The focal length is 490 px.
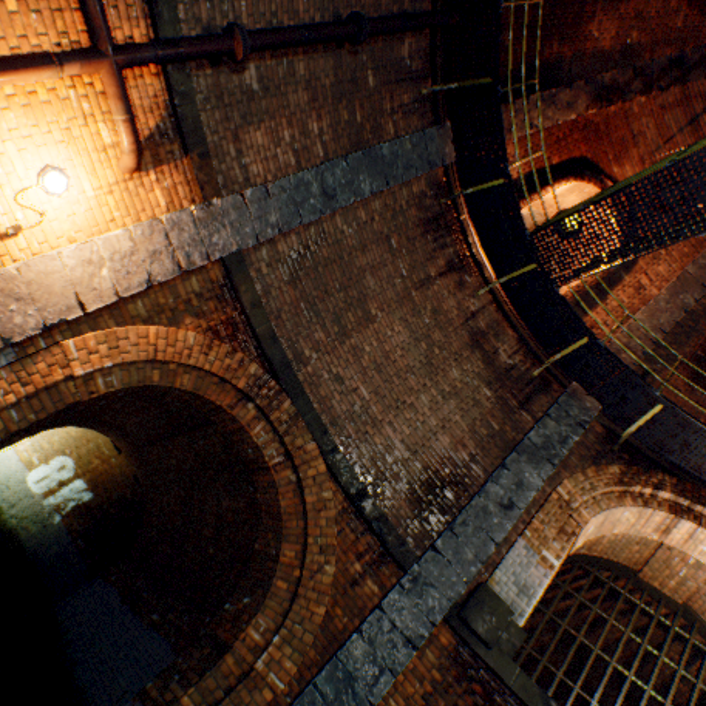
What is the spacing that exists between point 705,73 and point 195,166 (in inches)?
440

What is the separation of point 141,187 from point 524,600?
7290 millimetres

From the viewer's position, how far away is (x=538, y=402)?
9231mm

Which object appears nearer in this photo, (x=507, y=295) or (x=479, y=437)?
(x=479, y=437)

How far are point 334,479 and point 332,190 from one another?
412 cm

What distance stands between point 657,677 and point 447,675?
26.5ft

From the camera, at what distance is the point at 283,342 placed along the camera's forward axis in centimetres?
685

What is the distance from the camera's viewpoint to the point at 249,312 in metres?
6.42

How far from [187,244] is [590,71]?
9.59 meters

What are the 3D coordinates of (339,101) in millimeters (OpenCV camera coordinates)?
(-215, -3678, 7188)

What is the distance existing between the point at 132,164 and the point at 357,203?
365 cm

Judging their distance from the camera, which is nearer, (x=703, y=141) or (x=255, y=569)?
(x=255, y=569)

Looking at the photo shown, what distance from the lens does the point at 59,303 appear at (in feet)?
15.8

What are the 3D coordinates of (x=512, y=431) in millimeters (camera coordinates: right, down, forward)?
(2717, 1353, 8648)

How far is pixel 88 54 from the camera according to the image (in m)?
4.34

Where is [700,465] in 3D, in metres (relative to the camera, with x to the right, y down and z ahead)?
(6.22, 2.02, 9.19)

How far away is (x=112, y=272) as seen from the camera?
514 centimetres

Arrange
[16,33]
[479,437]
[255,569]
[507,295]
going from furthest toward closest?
[507,295], [479,437], [255,569], [16,33]

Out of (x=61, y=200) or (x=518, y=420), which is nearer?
(x=61, y=200)

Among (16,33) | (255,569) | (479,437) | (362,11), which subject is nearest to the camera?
(16,33)

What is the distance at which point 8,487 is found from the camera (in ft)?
55.1

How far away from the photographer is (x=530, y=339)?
9.76 m

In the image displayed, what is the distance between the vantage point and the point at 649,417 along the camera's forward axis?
352 inches
